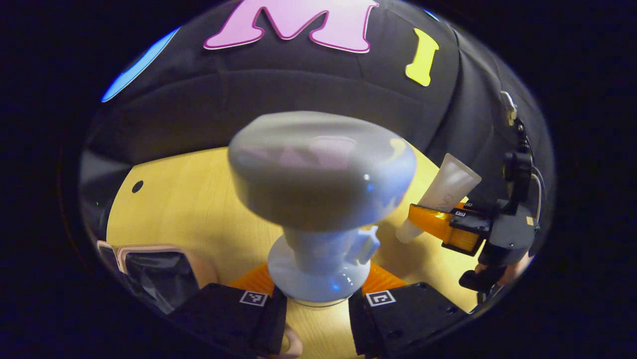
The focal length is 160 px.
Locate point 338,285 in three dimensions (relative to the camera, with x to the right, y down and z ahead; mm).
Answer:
(9, 63, 70)

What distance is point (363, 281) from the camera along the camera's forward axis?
7.7 centimetres

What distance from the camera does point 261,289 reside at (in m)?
0.070

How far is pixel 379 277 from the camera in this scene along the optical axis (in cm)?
8.2

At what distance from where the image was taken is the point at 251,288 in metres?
0.068

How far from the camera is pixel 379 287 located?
70mm

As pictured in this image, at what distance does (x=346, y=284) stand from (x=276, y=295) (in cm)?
3.9

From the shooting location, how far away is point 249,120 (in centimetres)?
37.3

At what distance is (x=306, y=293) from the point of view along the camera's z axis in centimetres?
6.8

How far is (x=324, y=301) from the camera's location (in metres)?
0.066

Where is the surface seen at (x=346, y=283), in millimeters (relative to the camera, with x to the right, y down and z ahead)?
(13, 63, 71)

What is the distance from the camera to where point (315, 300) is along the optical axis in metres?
0.066

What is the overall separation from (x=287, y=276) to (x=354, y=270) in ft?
0.121

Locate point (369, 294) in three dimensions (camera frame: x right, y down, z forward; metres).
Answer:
(0.025, 0.067, 0.063)
